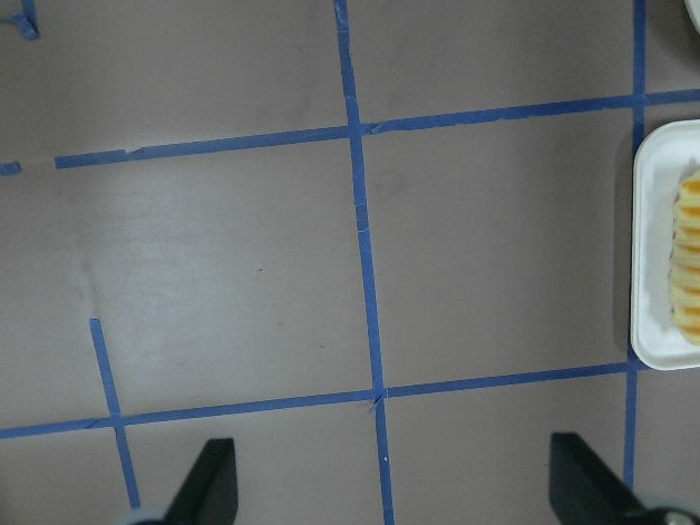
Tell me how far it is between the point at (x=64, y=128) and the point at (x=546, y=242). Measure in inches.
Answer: around 16.5 in
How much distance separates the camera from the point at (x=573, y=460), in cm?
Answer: around 13.0 cm
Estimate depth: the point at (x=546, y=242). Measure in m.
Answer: around 0.456 m
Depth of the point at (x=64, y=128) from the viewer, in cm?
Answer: around 42.1 cm
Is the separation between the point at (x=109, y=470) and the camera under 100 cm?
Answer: yep
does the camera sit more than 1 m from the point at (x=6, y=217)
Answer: nope
